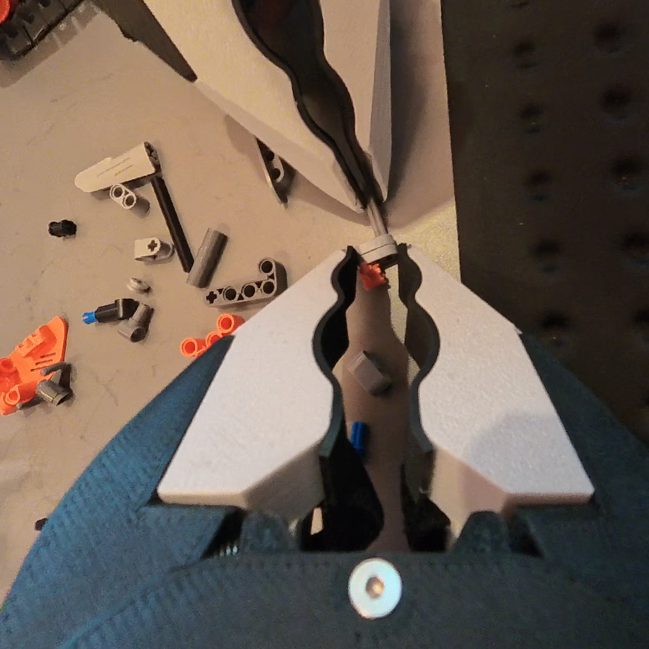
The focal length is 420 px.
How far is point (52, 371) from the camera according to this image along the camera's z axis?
0.193 metres

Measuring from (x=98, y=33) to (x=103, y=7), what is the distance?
0.137m

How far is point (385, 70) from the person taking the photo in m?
0.121

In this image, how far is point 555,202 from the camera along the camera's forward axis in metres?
0.113

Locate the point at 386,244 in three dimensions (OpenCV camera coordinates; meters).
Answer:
(0.023, -0.029, 0.146)

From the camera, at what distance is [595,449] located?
65mm

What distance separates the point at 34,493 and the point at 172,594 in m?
0.187

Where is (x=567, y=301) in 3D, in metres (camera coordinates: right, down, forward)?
(0.070, -0.007, 0.110)

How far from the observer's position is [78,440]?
0.650ft

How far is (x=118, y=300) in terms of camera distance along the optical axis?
18.7cm

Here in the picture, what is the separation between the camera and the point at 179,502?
0.224 ft

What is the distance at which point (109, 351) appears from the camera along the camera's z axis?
196 millimetres

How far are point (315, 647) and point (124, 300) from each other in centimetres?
16.7

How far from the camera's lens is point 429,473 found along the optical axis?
0.233 feet

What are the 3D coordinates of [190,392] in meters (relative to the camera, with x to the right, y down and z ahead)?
(-0.024, 0.012, 0.085)
